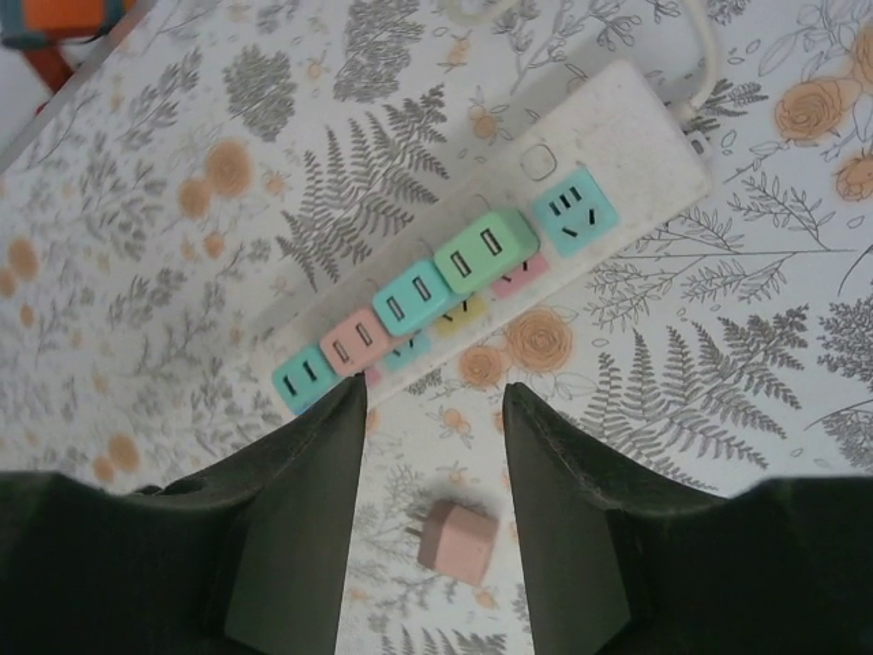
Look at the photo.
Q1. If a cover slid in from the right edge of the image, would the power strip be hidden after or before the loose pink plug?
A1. Before

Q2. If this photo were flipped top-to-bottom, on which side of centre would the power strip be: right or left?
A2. Right

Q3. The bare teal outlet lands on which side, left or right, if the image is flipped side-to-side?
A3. Left

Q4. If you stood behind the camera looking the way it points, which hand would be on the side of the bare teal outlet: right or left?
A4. Right

